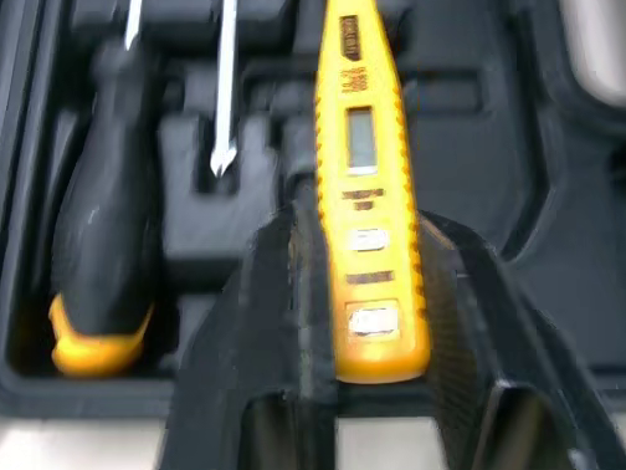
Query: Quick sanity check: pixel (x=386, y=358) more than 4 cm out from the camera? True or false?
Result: True.
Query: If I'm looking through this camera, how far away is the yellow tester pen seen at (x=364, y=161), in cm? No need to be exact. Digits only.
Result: 10
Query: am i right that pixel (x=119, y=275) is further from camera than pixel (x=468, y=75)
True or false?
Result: False.
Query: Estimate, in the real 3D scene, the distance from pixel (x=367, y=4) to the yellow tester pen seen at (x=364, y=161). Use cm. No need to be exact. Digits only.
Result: 4
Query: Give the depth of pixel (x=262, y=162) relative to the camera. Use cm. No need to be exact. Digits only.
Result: 12
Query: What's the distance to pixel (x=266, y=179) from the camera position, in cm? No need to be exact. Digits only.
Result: 12
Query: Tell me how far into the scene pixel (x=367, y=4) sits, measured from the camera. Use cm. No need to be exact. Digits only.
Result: 12
